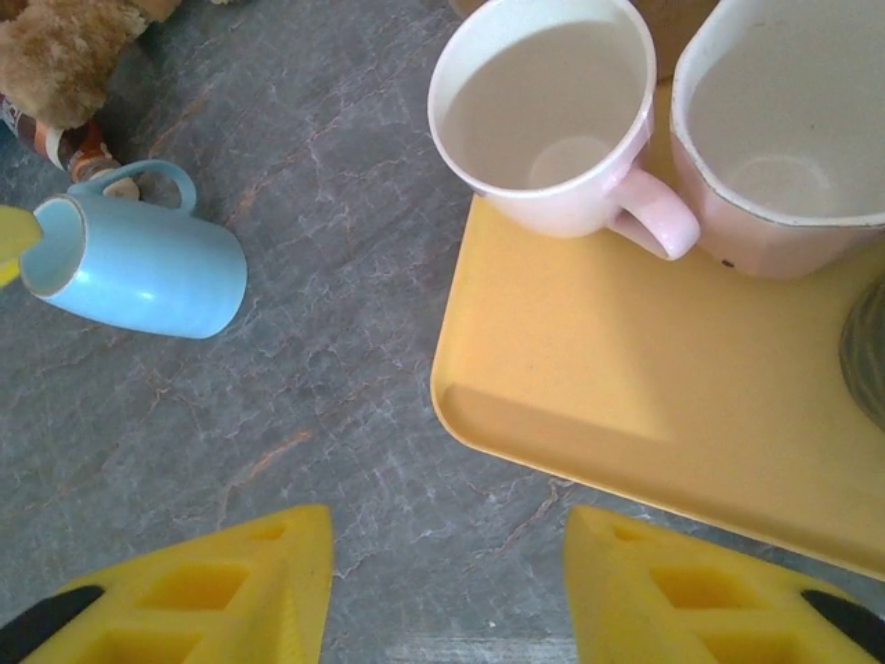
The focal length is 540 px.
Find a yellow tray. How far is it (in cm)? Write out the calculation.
Position in the image: (622, 401)
Opposite edges: (434, 365), (856, 406)
Size in the image = √((856 − 434)² + (406 − 365)²) = 424 px
Real size ≈ 19.2 cm
Distance = focal length × real size ÷ size in the image = 540 × 19.2 ÷ 424 = 24.5 cm
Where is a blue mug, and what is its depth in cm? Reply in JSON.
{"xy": [140, 270], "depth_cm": 30.6}
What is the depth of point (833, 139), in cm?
21.8
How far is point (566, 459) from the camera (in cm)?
26.9
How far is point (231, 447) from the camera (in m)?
0.358
